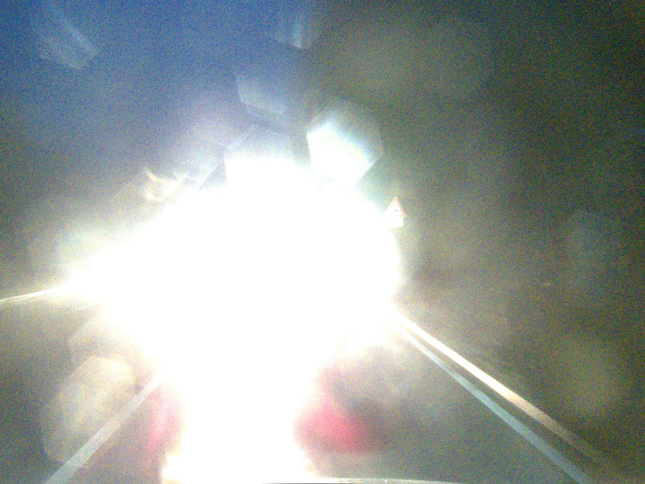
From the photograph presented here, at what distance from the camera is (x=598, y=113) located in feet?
38.1

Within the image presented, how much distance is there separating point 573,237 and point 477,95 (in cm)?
1006

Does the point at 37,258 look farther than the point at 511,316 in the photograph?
Yes

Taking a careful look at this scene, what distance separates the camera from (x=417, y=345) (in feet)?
34.7

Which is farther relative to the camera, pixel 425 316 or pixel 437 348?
pixel 425 316

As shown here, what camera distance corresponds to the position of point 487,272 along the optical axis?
54.4 ft

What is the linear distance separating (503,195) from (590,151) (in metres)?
4.77

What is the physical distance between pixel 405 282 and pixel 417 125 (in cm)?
1051

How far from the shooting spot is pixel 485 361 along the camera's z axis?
826 cm

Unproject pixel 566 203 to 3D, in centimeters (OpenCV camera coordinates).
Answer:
(571, -87, 1536)

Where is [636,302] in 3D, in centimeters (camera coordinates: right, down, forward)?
(442, 81, 925)

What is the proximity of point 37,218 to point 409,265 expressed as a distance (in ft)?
113

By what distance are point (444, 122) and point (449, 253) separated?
15.1 ft

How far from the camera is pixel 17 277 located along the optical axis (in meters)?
49.0

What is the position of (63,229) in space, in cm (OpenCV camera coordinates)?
(-2364, -108, 5891)

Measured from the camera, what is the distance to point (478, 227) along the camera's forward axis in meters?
20.7

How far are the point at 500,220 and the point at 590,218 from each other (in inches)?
228

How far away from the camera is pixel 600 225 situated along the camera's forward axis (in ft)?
42.8

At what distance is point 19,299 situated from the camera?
1715 cm

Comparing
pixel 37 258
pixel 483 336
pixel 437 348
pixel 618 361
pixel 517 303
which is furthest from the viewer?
pixel 37 258

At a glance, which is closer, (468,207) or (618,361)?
(618,361)

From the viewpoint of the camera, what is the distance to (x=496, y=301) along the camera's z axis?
46.0 ft

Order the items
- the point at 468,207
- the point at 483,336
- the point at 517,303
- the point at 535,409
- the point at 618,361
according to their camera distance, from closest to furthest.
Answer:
the point at 535,409
the point at 618,361
the point at 483,336
the point at 517,303
the point at 468,207
